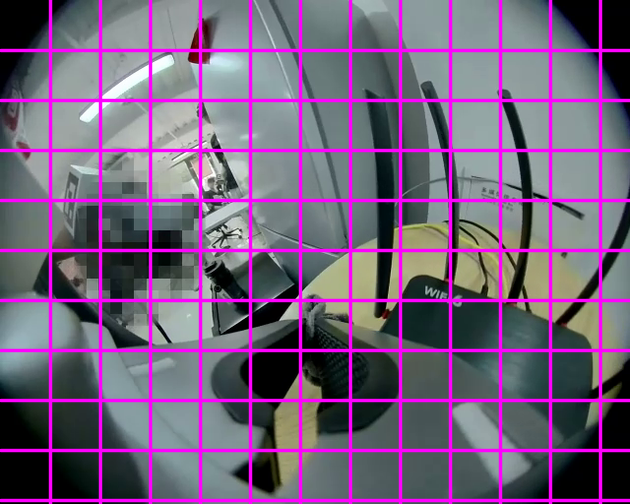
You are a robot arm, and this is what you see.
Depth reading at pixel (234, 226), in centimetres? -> 251.3
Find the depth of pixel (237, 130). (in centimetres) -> 31.4
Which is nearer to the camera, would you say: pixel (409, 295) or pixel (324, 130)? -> pixel (409, 295)
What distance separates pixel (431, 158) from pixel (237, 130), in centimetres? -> 52.0
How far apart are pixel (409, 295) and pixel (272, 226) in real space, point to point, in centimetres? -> 49.4
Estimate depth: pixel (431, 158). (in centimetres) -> 29.0
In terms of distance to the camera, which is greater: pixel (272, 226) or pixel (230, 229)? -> pixel (230, 229)
